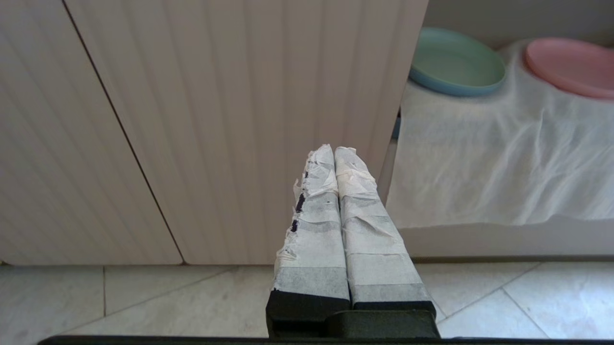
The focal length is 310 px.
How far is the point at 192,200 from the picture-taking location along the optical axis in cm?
58.7

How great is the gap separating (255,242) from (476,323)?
0.540 m

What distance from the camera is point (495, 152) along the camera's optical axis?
0.536 m

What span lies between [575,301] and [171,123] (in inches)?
38.77

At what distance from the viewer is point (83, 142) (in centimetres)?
48.5

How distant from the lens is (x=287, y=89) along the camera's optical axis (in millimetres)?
426

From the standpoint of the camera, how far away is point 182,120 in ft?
1.507

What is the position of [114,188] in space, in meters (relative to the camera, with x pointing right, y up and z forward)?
(-0.349, -0.020, 0.562)

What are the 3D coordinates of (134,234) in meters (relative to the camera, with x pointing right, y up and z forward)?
(-0.370, -0.121, 0.664)

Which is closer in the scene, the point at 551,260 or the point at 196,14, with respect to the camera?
the point at 196,14

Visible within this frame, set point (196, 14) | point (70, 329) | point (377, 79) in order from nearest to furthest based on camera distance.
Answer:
point (196, 14)
point (377, 79)
point (70, 329)

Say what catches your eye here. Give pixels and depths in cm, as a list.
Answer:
- ribbed door [230,120]: 46.1 cm

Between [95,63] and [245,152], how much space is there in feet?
0.752

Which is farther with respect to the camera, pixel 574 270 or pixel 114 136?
pixel 574 270

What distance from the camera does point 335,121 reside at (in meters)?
0.464

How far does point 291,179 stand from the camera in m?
0.547

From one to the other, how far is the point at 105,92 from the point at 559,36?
96.5 centimetres

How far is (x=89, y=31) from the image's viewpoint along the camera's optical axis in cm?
36.6
